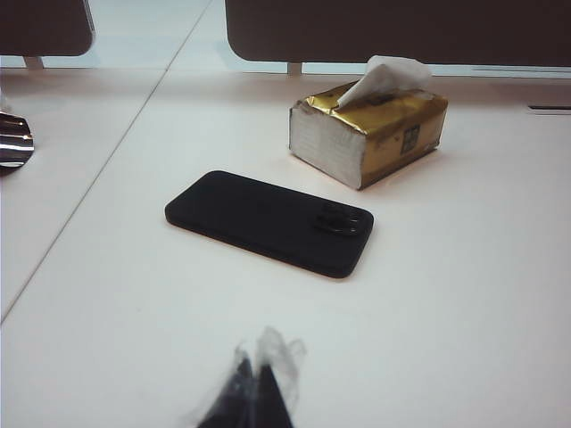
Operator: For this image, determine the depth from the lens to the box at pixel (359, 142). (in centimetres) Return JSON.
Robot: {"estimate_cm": 35}
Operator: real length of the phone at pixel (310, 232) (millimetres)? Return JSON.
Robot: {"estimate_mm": 161}
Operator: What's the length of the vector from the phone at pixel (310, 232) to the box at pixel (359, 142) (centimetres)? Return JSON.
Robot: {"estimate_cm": 10}
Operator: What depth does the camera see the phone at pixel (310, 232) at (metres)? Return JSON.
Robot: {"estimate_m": 0.31}
